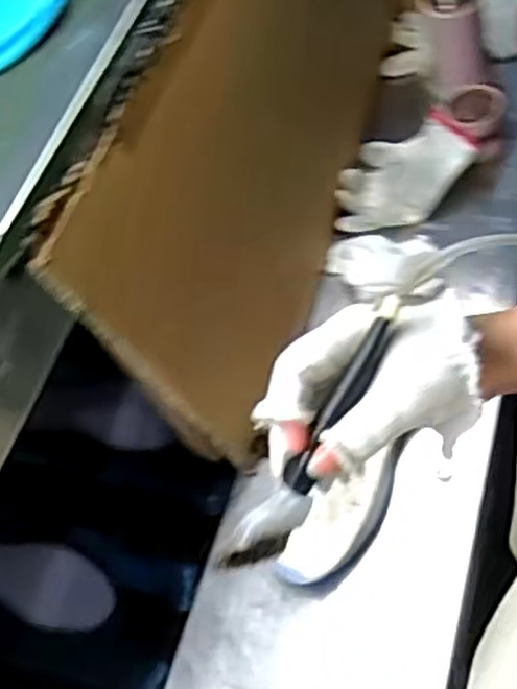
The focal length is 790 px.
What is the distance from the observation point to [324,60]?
3.246 feet

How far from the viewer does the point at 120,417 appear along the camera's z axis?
0.930 metres

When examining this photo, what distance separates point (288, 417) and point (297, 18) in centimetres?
64.1

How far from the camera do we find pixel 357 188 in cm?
94.4

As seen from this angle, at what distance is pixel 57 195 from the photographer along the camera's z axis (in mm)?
510

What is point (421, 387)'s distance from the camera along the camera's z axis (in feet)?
1.285

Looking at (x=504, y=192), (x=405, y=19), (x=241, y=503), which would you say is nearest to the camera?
(x=241, y=503)

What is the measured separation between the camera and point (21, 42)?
56.4cm

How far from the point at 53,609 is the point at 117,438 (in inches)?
7.27

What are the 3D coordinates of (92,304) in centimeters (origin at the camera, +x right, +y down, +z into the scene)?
(-11.6, -2.9, 55.6)

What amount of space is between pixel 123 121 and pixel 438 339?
0.288 metres

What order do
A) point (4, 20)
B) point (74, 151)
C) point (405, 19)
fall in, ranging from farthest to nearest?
point (405, 19)
point (4, 20)
point (74, 151)

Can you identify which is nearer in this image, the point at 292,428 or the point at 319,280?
the point at 292,428

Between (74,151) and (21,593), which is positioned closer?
(74,151)

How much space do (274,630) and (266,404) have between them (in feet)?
1.301

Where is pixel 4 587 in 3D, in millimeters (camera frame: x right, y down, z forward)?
(-263, 249, 859)

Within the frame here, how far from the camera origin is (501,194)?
900 millimetres

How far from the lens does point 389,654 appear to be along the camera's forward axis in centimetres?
70.7

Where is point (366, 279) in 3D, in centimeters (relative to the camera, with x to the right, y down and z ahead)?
(11.7, -7.2, 86.1)

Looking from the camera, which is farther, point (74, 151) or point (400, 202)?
point (400, 202)

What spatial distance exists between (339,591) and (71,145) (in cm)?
45.6

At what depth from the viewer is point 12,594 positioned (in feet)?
2.812

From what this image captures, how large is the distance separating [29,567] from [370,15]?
0.801 m
